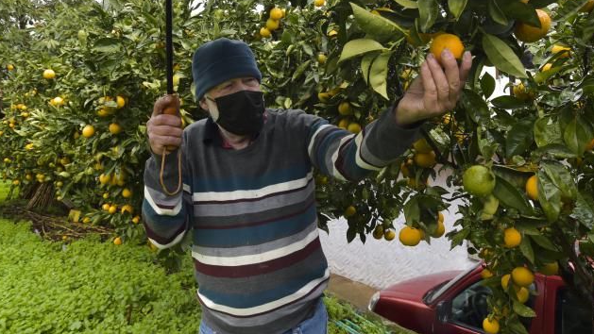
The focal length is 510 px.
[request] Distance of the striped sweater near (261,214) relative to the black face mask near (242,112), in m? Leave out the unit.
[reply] 0.28
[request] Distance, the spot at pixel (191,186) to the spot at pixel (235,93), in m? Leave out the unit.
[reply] 0.29
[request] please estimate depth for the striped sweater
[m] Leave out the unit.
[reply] 1.33
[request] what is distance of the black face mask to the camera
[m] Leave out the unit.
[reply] 1.36
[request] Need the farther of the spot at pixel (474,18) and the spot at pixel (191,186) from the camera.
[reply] spot at pixel (191,186)
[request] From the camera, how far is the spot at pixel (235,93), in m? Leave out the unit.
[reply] 1.36
